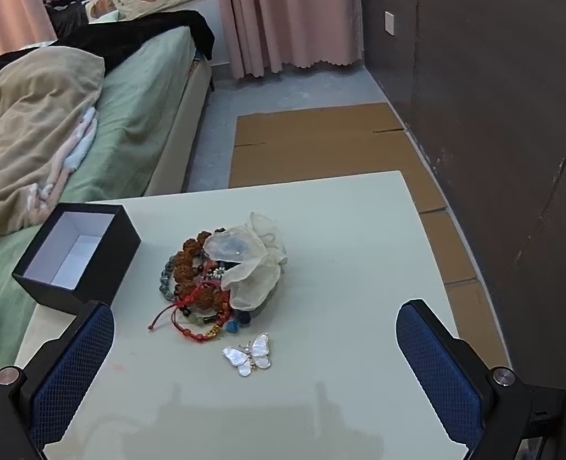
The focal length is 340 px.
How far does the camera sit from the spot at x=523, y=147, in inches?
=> about 21.3in
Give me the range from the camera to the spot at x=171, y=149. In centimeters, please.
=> about 88.2cm
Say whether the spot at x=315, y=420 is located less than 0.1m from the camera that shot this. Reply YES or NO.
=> NO
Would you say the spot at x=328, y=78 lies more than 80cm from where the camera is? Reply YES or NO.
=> YES
